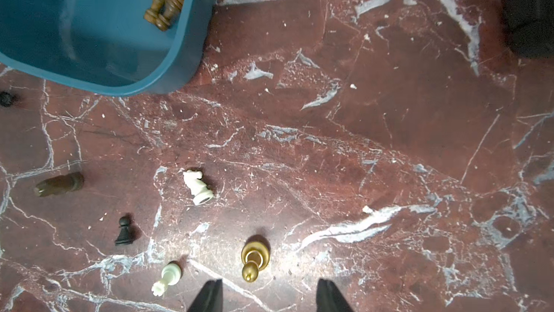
Input: In image coordinates where y increases downward, which object has the bigger y value: the toppled white knight at column 197, row 186 or the standing brass pawn at column 255, row 257?
[A] the toppled white knight
[B] the standing brass pawn
Output: B
Input: Which direction, right or left, do you sweep the toppled white knight at column 197, row 186 to get it farther from the gripper, as the camera sees it?
[A] left
[B] right
Output: A
Input: Turn the image upside down: which of the standing brass pawn at column 255, row 257 or the toppled white knight at column 197, row 186 would now appear lower?
[A] the standing brass pawn
[B] the toppled white knight
Output: B
Input: If the standing black pawn at column 125, row 232 were moved slightly leftward in the frame, would it get farther from the standing brass pawn at column 255, row 257 in the image?
[A] yes
[B] no
Output: A
Input: Dragging the mouse pointer from the standing brass pawn at column 255, row 257 to the standing black pawn at column 125, row 232 in this image, which way would it move, right or left?
[A] right
[B] left
Output: B
